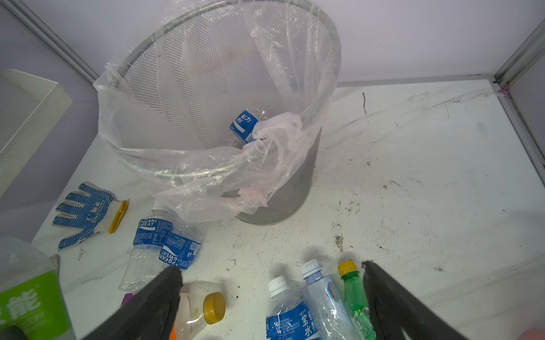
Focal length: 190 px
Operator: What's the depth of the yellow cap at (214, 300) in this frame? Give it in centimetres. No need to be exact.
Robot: 31 centimetres
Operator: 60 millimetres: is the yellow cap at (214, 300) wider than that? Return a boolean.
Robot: False
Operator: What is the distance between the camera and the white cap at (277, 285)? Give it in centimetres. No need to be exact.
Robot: 31 centimetres
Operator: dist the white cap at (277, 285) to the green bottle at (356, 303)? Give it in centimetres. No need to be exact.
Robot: 12 centimetres
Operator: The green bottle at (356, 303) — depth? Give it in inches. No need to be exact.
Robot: 11 inches
